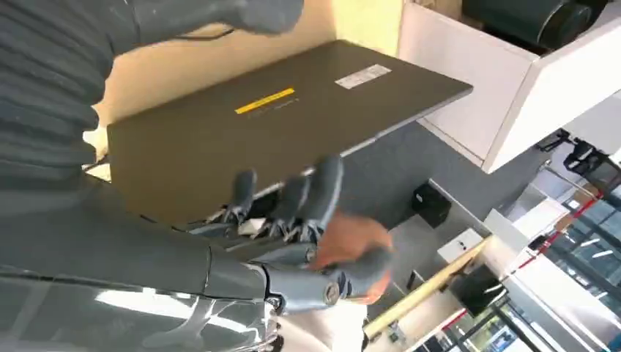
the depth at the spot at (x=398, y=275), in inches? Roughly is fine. 112 inches
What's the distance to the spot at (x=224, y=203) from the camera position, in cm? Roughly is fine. 25 centimetres
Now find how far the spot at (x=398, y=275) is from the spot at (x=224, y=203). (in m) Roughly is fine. 2.87 metres
